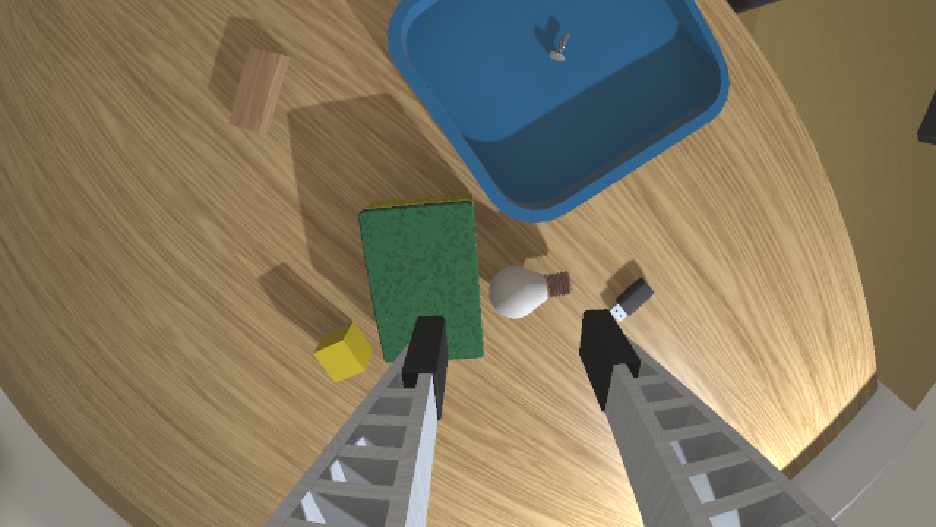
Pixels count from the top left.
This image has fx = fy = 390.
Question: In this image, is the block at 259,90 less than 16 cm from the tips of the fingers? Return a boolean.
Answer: False

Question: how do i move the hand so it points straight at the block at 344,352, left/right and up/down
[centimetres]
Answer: left: 10.7 and down: 8.7

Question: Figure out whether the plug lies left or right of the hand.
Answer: right

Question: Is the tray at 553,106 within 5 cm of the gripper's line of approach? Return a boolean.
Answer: False

